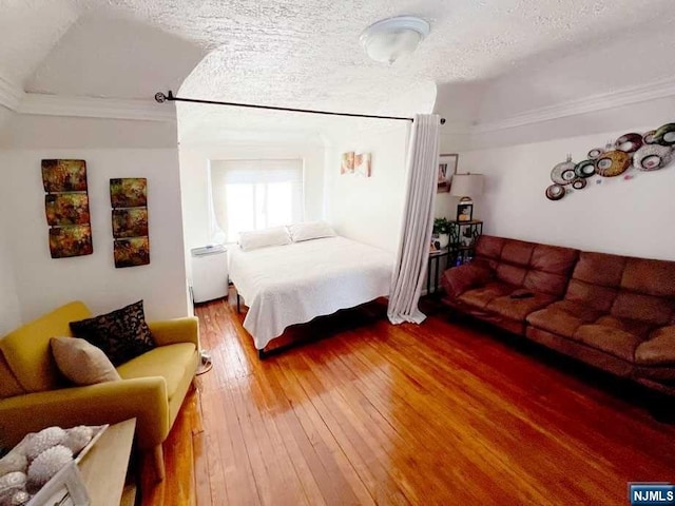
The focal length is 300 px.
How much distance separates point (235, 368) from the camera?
2.54m

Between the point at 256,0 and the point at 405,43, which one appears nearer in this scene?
the point at 256,0

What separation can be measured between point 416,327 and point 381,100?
2.41 meters

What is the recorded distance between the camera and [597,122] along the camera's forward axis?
8.72 ft

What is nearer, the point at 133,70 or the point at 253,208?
the point at 133,70

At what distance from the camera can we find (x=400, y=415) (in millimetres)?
2021

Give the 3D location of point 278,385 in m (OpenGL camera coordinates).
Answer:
(-0.45, -1.02, -2.34)

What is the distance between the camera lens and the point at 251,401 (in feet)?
7.10

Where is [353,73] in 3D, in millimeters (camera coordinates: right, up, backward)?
(130, 1429, -2402)

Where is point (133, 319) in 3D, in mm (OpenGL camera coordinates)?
(-1339, -440, -1984)

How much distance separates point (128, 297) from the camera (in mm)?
2225

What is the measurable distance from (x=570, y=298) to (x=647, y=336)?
0.67 metres

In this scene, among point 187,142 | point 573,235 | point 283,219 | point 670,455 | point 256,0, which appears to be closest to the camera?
point 256,0

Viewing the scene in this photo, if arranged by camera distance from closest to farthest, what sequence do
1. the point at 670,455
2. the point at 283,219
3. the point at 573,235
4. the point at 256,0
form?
the point at 256,0 → the point at 670,455 → the point at 573,235 → the point at 283,219

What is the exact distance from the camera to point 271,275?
2.91 m

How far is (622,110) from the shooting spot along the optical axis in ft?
8.10

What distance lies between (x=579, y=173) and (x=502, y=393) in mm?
2202

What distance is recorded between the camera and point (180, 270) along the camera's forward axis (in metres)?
2.34

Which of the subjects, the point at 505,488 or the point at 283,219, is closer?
the point at 505,488

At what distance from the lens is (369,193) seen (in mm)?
4238

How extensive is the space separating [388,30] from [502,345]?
275 centimetres

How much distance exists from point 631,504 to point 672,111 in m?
2.65

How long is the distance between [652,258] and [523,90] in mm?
1805
